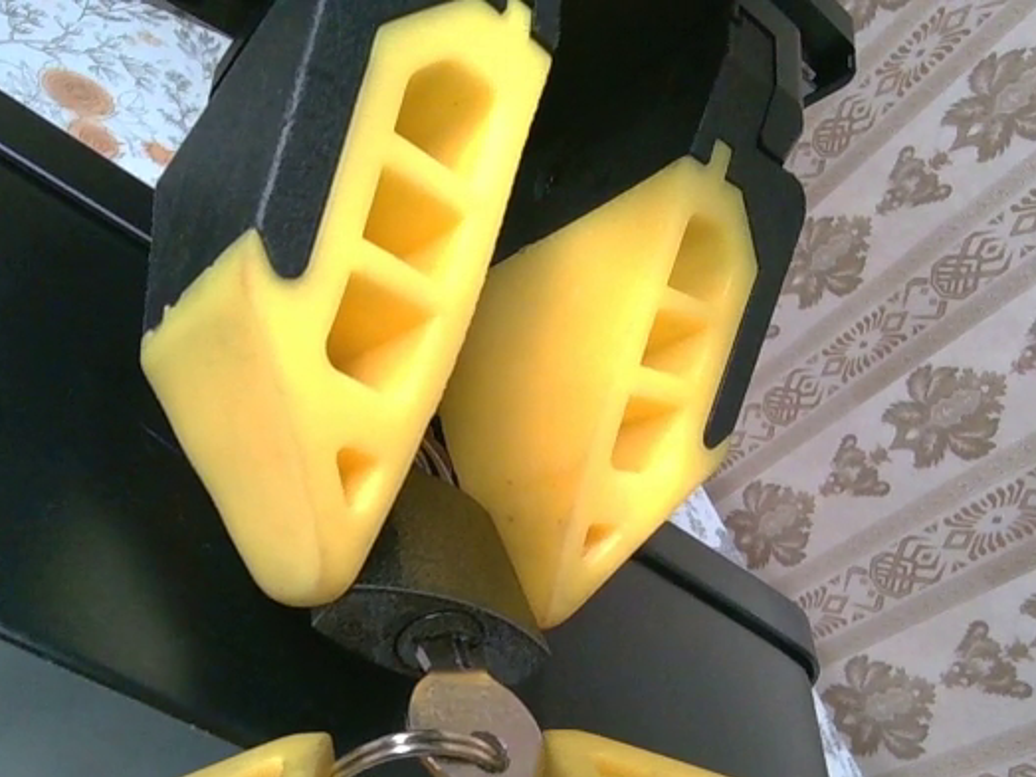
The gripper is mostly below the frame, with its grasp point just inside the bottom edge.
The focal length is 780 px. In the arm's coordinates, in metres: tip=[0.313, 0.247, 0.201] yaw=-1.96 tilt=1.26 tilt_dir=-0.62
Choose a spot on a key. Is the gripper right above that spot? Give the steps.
Key: pixel (458, 698)
Going straight down, the gripper lands at: (441, 770)
Gap right in the image ≈ -0.005 m, ignoring height (the point only appears right of the landing spot because of the viewpoint)
Gap up in the image ≈ 0.002 m
Image right, in the arm's axes = (cos(yaw), sin(yaw)) = (cos(-1.96), sin(-1.96)) = (-0.379, -0.925)
Image up, in the arm's axes = (-sin(yaw), cos(yaw)) = (0.925, -0.379)
Move = gap right × image right + gap up × image up = -0.005 × (-0.379, -0.925) + 0.002 × (0.925, -0.379) = (0.004, 0.004) m
Goal = tip + move = (0.313, 0.247) + (0.004, 0.004) = (0.317, 0.251) m
Distance to move = √(0.004² + 0.004²) = 0.006 m
Lined up (within 0.02 m)? 0.006 < 0.02, so yes
